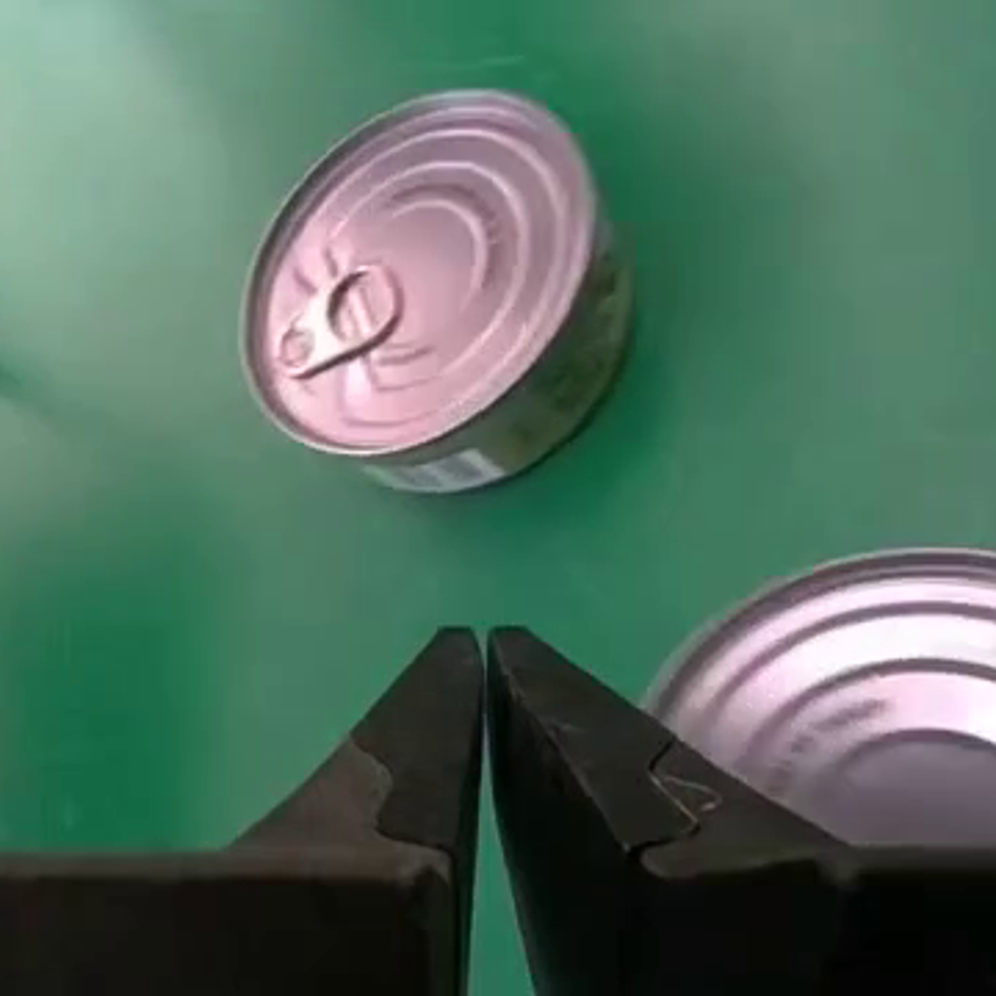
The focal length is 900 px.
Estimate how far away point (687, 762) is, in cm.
7.0
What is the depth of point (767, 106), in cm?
19.3
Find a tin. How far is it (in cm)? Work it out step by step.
Position in the image: (438, 289)
Edge pixels: (248, 371), (606, 232)
Apparent size = √((606 - 248)² + (371 - 232)²) = 384 px
Actual size ≈ 8.4 cm
Depth = focal length · actual size / apparent size = 900 · 8.4 / 384 = 19.7 cm
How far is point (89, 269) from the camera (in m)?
0.308
